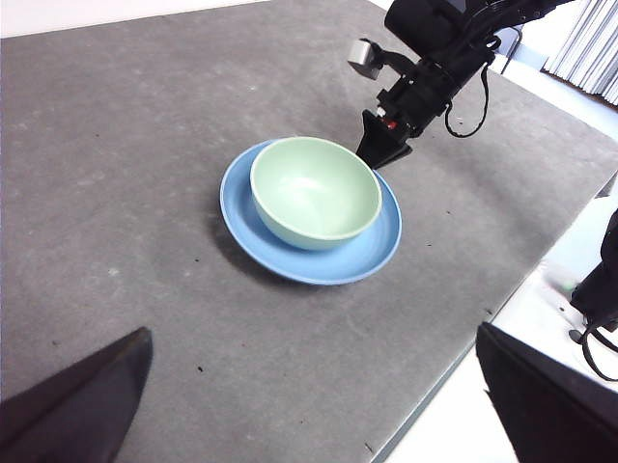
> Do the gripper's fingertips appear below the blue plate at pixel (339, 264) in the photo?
yes
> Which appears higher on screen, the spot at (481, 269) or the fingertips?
the spot at (481, 269)
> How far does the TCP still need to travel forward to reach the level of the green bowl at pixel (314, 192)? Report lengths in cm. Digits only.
41.0
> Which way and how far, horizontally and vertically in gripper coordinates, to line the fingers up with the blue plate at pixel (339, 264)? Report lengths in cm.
2.4 to the right and 13.2 down
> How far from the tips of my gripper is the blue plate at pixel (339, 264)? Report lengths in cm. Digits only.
36.1
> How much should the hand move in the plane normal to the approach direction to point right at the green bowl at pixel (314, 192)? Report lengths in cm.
0.4 to the left and 7.0 down
